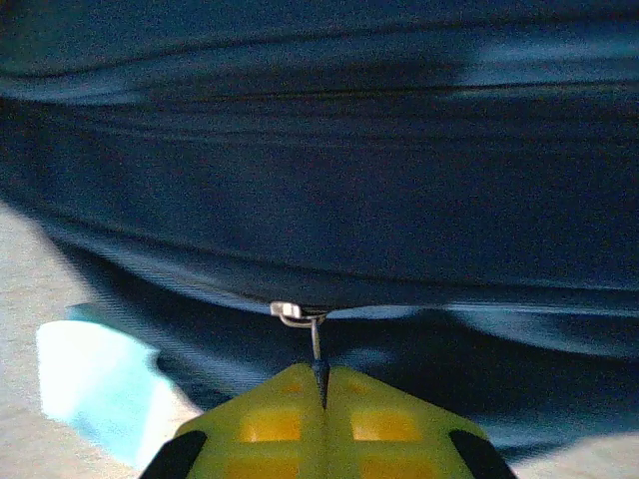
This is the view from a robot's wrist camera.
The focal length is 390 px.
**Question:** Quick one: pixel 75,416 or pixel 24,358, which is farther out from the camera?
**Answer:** pixel 24,358

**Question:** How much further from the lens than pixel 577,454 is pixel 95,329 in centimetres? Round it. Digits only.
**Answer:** 8

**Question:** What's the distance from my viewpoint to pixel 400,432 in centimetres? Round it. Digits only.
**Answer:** 8

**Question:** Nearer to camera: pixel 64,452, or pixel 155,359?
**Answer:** pixel 155,359

